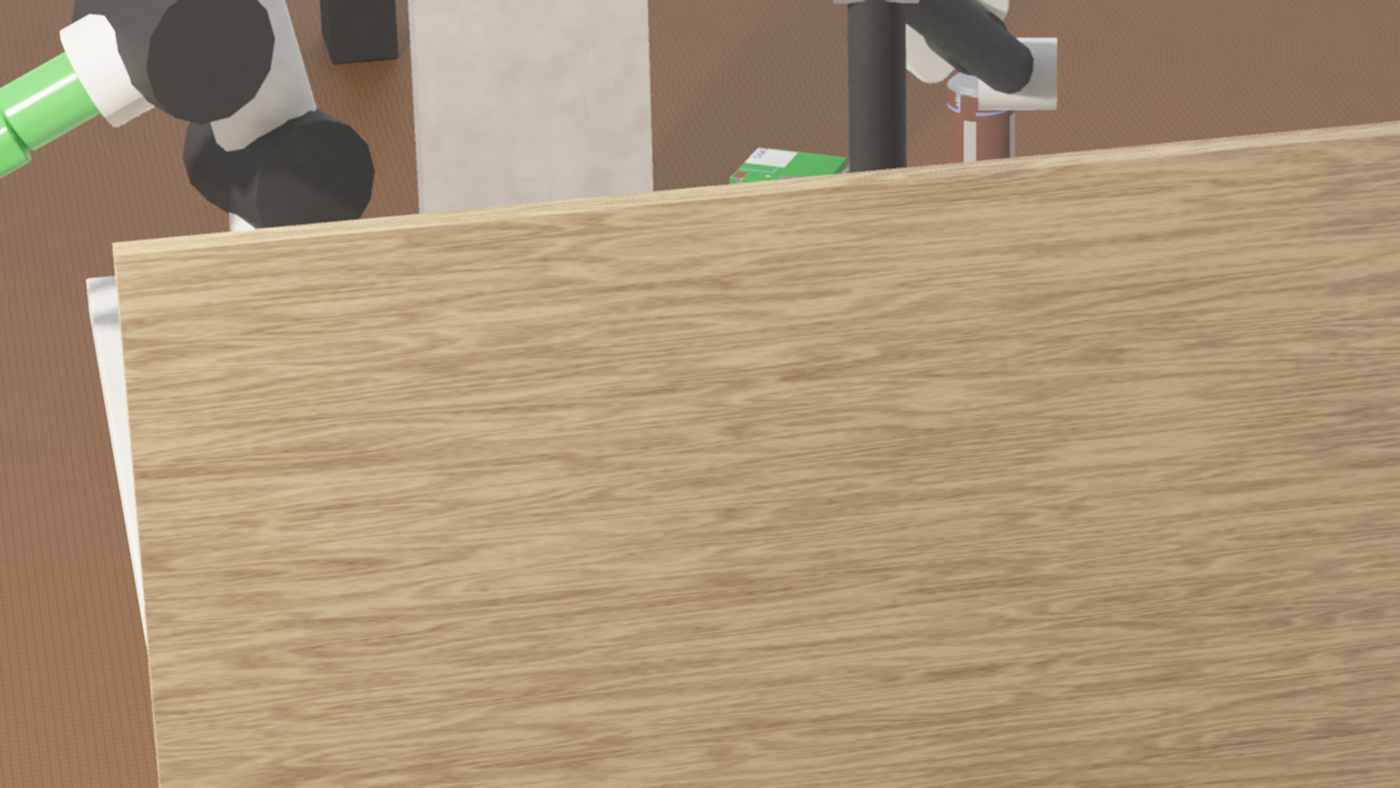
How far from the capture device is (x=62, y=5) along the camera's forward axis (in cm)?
681.6

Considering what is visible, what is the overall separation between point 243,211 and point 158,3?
27.2 centimetres

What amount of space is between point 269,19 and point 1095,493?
2.504 feet

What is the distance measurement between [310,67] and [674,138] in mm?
628

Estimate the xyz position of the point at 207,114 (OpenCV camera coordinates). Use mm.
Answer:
(-353, -200, 3163)

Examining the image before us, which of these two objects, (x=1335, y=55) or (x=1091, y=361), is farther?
(x=1335, y=55)

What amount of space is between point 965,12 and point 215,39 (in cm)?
54.0

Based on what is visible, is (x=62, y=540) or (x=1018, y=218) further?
(x=62, y=540)

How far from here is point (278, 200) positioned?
3336mm

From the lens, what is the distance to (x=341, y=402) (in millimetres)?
2637

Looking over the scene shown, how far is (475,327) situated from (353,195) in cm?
76.1

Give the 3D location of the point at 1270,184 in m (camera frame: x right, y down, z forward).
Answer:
(0.349, -0.128, 2.697)

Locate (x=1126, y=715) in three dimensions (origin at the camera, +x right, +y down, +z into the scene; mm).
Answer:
(274, 207, 2834)

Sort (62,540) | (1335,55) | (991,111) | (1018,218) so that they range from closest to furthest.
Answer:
(1018,218)
(991,111)
(62,540)
(1335,55)

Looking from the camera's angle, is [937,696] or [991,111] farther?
[991,111]

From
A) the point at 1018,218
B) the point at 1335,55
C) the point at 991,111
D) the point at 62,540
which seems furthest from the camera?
the point at 1335,55

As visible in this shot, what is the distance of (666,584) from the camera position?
2731 millimetres

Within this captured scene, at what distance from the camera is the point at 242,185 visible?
3.34 m

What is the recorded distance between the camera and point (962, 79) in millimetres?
3483

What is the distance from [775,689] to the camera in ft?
9.11

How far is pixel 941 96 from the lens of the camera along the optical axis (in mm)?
6379

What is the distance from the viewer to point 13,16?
677.6 cm

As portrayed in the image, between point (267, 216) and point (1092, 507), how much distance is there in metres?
0.83
